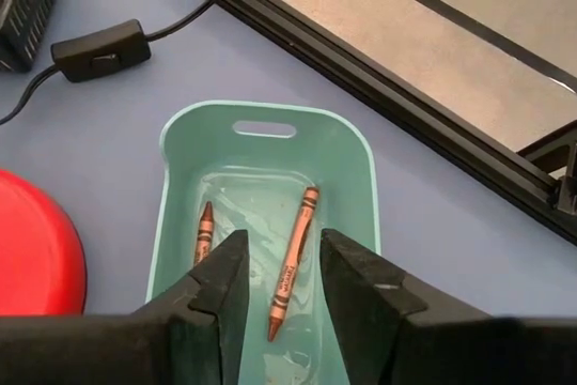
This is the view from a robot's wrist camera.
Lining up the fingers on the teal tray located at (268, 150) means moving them 0.1 inches to the left and 0.3 inches up.
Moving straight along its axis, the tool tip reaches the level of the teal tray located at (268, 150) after 4.2 inches.
